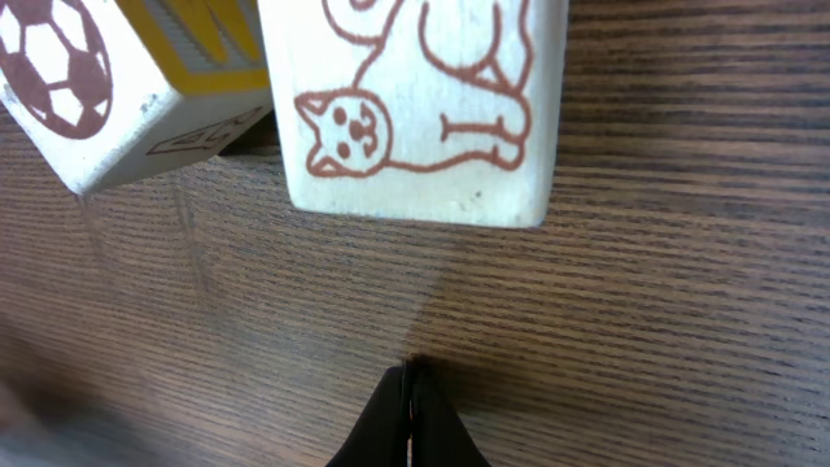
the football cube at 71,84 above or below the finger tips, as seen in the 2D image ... Above.
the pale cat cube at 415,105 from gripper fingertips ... 3 inches.
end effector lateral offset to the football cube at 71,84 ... 2 inches to the left.
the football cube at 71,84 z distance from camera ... 2 inches.
